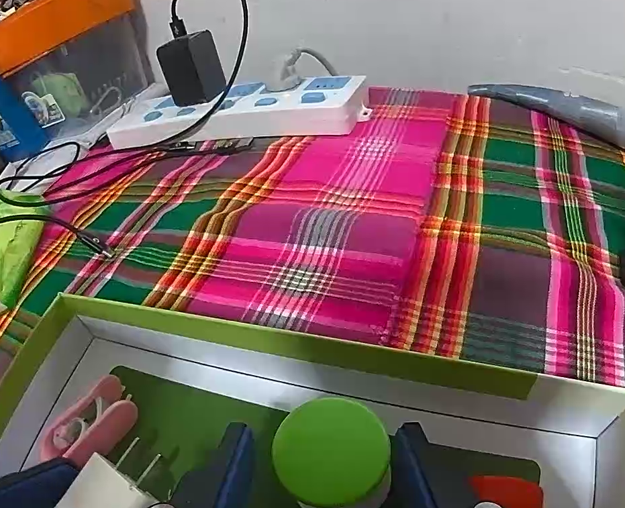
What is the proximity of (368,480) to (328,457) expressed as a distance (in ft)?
0.042

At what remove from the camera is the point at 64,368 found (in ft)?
0.568

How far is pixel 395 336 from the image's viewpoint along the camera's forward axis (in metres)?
0.166

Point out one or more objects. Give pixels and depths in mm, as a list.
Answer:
- shallow green-rimmed box (256, 337): 137 mm
- green-capped jar (331, 462): 101 mm
- pink clip (88, 425): 141 mm
- white plug charger (102, 495): 111 mm

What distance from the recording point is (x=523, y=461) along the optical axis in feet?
0.372

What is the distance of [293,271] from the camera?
20.4 cm

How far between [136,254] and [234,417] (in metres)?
0.135

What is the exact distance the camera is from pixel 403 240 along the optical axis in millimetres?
200

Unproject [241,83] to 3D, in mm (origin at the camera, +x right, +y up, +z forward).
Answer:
(-69, 170, 380)

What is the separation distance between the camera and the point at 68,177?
0.383 m

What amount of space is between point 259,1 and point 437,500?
57.0 centimetres

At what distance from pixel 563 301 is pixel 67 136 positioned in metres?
0.612

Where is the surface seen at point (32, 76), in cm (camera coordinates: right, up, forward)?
(-38.0, 26.7, 44.0)

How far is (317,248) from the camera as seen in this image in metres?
0.210

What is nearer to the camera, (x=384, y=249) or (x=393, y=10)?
(x=384, y=249)

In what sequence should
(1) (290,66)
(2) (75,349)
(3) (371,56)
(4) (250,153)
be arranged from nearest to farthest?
1. (2) (75,349)
2. (4) (250,153)
3. (1) (290,66)
4. (3) (371,56)

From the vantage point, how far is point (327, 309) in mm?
183

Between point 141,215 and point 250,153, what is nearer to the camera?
point 141,215
